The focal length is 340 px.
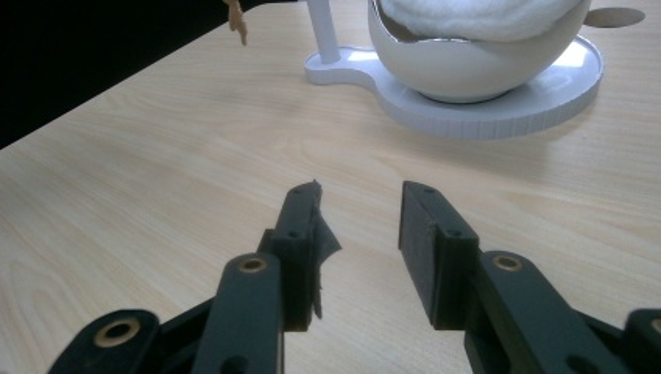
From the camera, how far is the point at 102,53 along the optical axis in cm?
54.3

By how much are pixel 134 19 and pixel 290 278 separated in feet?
2.141

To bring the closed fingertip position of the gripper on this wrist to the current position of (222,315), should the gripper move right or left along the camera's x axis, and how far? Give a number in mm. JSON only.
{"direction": "left", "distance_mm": 27}

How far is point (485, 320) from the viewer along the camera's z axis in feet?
0.219

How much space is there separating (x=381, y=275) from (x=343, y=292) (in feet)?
0.069

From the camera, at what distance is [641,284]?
143 millimetres

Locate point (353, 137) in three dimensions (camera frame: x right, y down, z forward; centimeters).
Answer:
(1.8, -3.8, 26.4)

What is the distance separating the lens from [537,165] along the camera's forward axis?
0.202 metres

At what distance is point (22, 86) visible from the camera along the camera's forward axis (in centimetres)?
48.8

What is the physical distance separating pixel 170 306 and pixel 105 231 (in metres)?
0.104

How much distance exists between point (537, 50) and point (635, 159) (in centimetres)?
8.3

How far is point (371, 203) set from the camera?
21.0 cm

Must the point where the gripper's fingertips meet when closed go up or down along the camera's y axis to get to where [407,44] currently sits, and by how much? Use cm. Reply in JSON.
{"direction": "up", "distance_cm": 9.3}

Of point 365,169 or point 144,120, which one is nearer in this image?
point 365,169

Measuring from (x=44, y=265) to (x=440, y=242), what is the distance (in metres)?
0.280

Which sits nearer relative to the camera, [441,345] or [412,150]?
[441,345]

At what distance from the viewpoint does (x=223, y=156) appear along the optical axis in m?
0.285

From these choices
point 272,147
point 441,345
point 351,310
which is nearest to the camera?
point 441,345

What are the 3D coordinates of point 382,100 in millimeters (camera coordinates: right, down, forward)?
(43, -70, 275)

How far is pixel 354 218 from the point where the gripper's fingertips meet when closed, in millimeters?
93

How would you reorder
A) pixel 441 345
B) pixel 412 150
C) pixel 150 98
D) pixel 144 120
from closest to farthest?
pixel 441 345 → pixel 412 150 → pixel 144 120 → pixel 150 98

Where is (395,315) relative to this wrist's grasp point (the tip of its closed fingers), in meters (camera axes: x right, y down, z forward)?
(0.021, 0.053, 0.044)

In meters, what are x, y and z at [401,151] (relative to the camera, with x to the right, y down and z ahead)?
(0.050, -0.025, 0.239)

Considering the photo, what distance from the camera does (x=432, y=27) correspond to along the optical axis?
0.629ft

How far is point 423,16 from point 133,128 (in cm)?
31.9

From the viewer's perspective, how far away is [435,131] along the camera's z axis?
0.241 metres

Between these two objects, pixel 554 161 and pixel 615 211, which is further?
pixel 554 161
